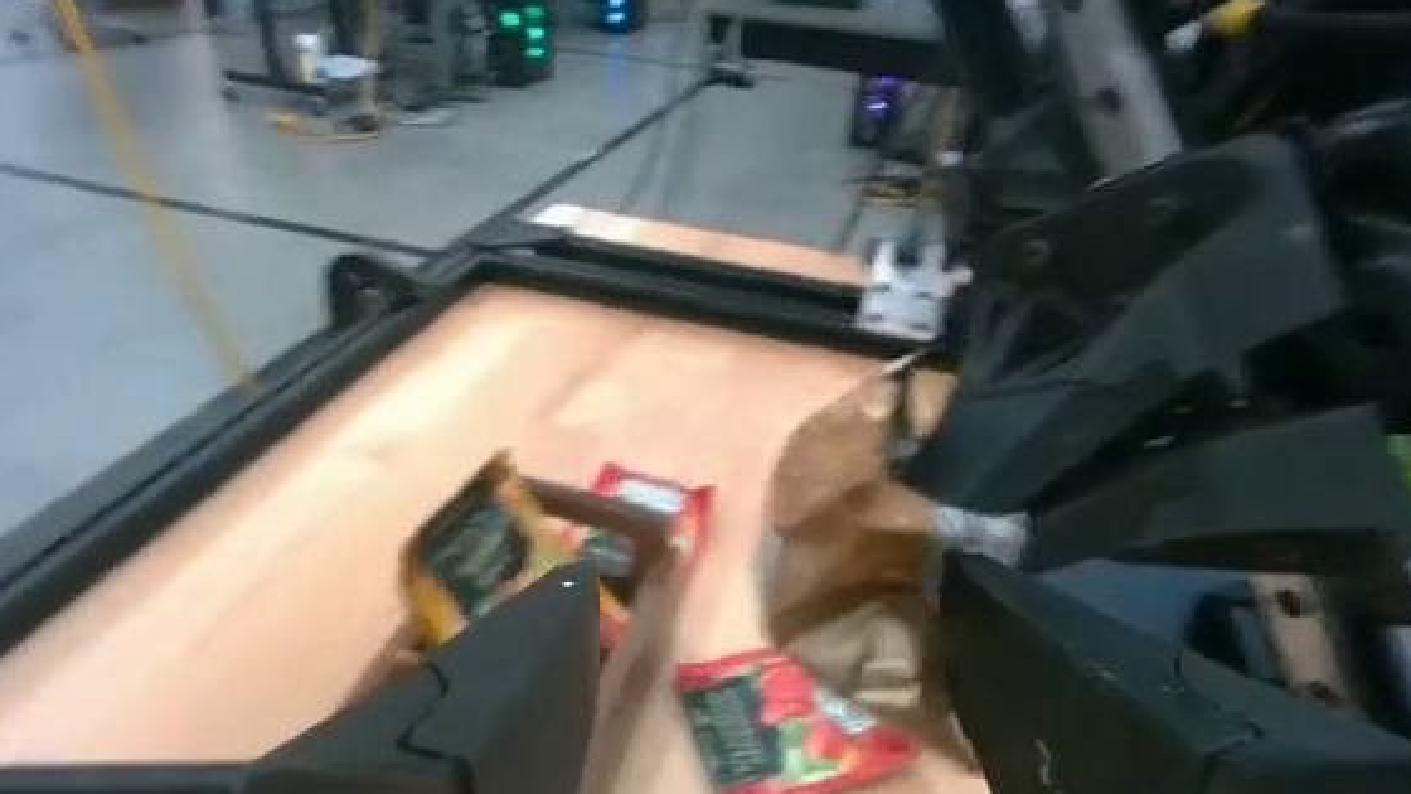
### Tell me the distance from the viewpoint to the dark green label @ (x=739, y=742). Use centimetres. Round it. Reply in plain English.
The estimated depth of the dark green label @ (x=739, y=742) from the camera is 30 cm.

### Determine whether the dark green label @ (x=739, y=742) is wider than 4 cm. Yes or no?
No

